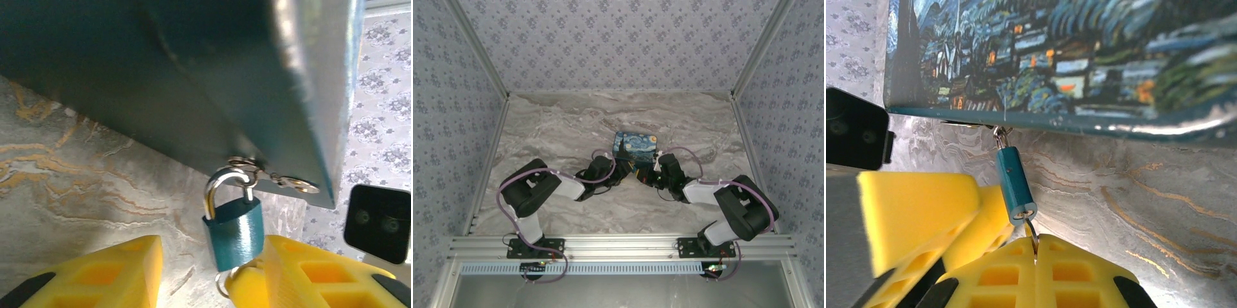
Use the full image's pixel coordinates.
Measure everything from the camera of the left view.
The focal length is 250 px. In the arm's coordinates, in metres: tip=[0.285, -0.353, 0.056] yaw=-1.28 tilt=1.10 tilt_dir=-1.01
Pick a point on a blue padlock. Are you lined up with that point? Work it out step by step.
Blue padlock: pixel (234, 231)
Spot straight below the gripper: (133, 225)
Gap right in the picture: about 0.008 m
Gap up in the picture: about 0.004 m
Picture right, in the arm's axes = (cos(yaw), sin(yaw)) = (cos(-1.28), sin(-1.28)) = (0.287, -0.958)
Picture up, in the arm's axes = (-sin(yaw), cos(yaw)) = (0.958, 0.287)
Move = gap right * picture right + gap up * picture up = 0.008 * (0.287, -0.958) + 0.004 * (0.958, 0.287) = (0.006, -0.007) m
New position = tip + move = (0.285, -0.353) + (0.006, -0.007) = (0.291, -0.360) m
Distance to move = sqrt(0.006^2 + (-0.007)^2) = 0.009 m
Lined up (within 0.02 m)? 0.009 < 0.02, so yes
